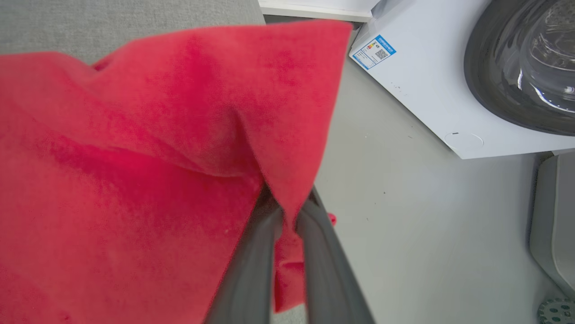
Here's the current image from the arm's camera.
Prompt: how far is the point at <77, 14> from the point at <67, 16> in real life
Answer in millimetres.
Response: 6 millimetres

Prompt: depth of the point at <59, 33>
Answer in millimetres.
Response: 127 millimetres

Prompt: What depth would a depth sensor at the camera report for the point at <157, 14>? Answer in millimetres.
Response: 158 millimetres

Prompt: How far do you reckon the point at <59, 33> is from the point at <157, 14>? Answer in millimetres.
Response: 62 millimetres

Prompt: What depth does the camera see the point at <50, 15> at? Answer in millimetres.
Response: 126 millimetres

Prompt: What's the distance from my viewpoint to the point at <67, 16>? Answer in millimetres.
Response: 131 millimetres

Prompt: how far away is the point at <77, 14> from the camera in this shot
Answer in millimetres.
Response: 133 millimetres

Prompt: What is the depth value of the point at <94, 34>? Answer in millimetres.
Response: 136 millimetres

